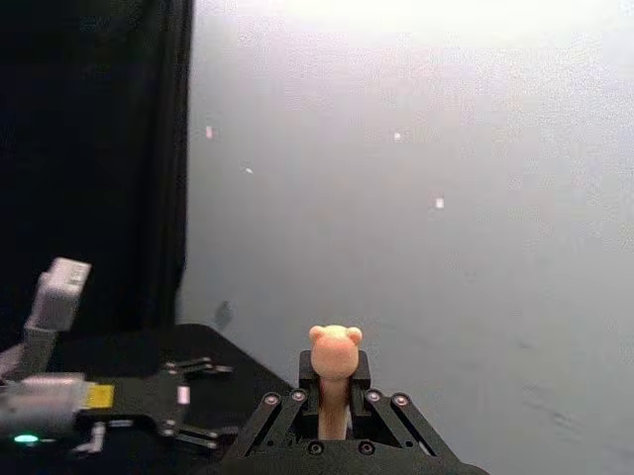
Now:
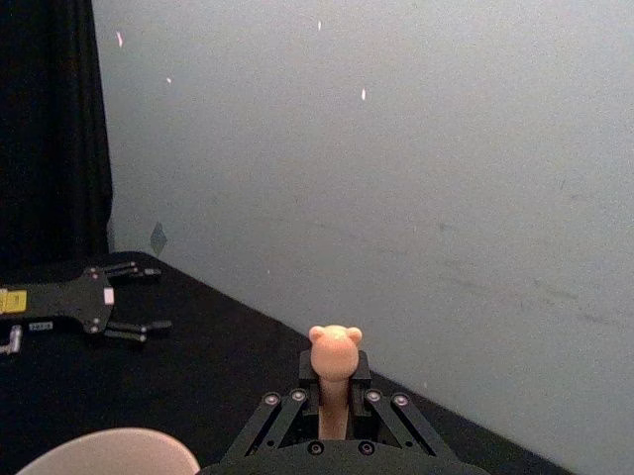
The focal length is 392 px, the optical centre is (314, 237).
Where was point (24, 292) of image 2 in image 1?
[110, 386]
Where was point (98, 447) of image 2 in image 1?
out of view
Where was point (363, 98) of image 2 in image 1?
[439, 207]
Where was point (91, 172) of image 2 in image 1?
[168, 246]
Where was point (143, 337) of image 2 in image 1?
[213, 444]
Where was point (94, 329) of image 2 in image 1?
[169, 431]
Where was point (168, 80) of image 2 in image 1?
[248, 171]
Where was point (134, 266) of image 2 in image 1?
[208, 362]
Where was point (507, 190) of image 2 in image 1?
[603, 318]
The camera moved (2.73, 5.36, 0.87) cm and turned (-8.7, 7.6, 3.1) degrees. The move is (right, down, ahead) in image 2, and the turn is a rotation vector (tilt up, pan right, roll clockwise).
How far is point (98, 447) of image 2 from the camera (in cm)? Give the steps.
Match in image 1: out of view, so can't triangulate
Estimated depth ≈ 29.9 cm
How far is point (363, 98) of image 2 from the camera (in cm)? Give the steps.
Match in image 1: (439, 207)
Lens distortion: small
Corrected for the turn = (439, 207) rotated by (8.7, -7.6, -3.1) degrees = (383, 143)
Parallax in y = 143 − 98 = 45 px
Pixels from centre = 143 − 237 = -94 px
Depth = (focal length × move down − pixels from centre × move ahead) / parallax = (392 × 5.36 − (-94) × 0.87) / 45 = (2101.12 − (-81.78)) / 45 = 2182.9 / 45 = 48.5 cm
